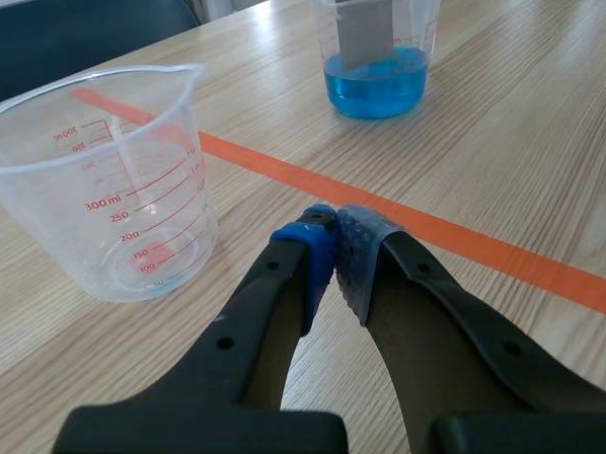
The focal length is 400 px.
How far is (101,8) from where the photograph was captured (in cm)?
55.4

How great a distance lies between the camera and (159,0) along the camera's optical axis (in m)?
0.59

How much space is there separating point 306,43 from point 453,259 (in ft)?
1.26

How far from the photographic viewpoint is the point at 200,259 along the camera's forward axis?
0.20 meters

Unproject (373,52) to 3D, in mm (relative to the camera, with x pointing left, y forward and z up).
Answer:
(-47, 267, 117)

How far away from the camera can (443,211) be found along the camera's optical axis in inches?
8.54

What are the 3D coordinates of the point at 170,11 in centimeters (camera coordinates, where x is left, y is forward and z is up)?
(20.1, 60.1, 32.8)

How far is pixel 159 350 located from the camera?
168 mm

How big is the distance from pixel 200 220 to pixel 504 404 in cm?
14.9

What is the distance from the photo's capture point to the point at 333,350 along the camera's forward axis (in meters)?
0.16

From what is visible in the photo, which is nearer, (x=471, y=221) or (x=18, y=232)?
(x=471, y=221)

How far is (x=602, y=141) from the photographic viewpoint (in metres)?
0.25

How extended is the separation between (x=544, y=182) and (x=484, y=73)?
0.17 meters

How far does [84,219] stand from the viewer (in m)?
0.14

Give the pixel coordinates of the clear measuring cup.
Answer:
(93, 181)

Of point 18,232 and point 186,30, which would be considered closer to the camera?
point 18,232

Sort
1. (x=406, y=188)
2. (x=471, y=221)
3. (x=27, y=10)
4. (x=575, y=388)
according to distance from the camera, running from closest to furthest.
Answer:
(x=575, y=388) < (x=471, y=221) < (x=406, y=188) < (x=27, y=10)

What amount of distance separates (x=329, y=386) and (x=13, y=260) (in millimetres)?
198
